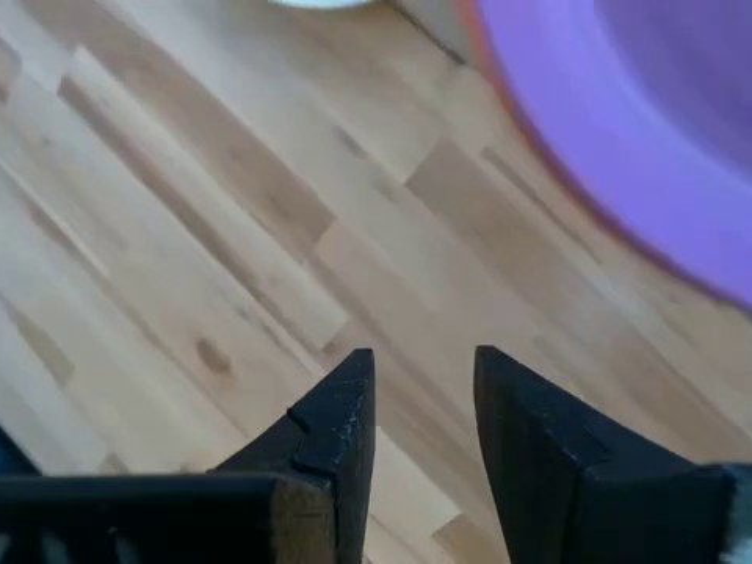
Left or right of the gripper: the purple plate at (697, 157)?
Right for the purple plate at (697, 157).
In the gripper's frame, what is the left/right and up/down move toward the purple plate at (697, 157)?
It's 149 mm right and 27 mm up.
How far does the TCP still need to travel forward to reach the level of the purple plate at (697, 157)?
I'd say 163 mm.
